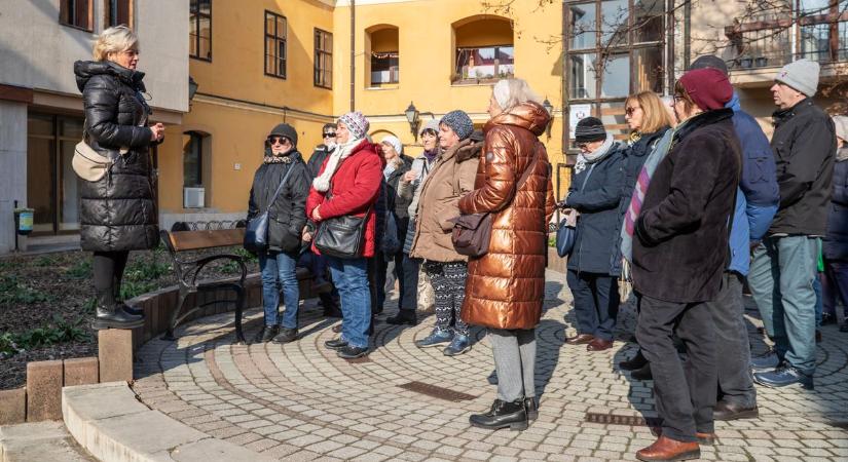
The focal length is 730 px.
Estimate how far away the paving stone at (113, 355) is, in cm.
471.1
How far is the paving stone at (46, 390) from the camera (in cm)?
441.8
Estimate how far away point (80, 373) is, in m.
4.59
